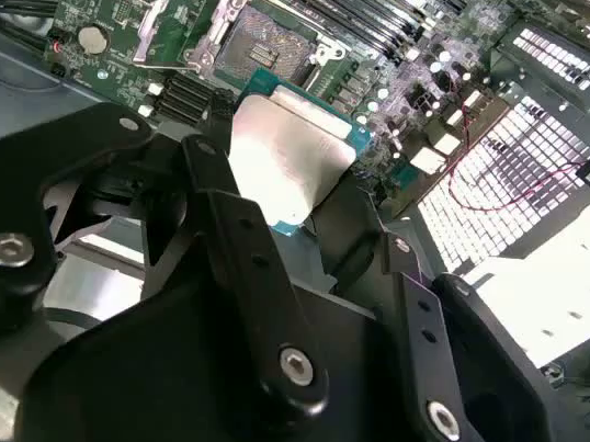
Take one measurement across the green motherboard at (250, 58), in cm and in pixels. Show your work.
Actual span ~ 33.0 cm
Edge pixels: (46, 58), (490, 58)
Apparent span = 490 - 46 = 444 px
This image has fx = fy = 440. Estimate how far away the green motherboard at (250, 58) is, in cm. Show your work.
Distance from the camera = focal length * actual span / apparent span = 440 * 33.0 / 444 = 32.7 cm
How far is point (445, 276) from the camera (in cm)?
11.4
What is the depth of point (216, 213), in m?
0.083
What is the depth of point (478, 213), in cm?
28.9
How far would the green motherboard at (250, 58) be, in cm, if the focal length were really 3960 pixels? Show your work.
Distance from the camera = focal length * actual span / apparent span = 3960 * 33.0 / 444 = 294.3 cm
